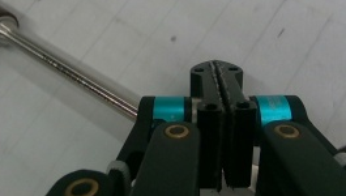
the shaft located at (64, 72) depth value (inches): 4.8
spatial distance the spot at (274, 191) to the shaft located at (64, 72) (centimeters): 9.5
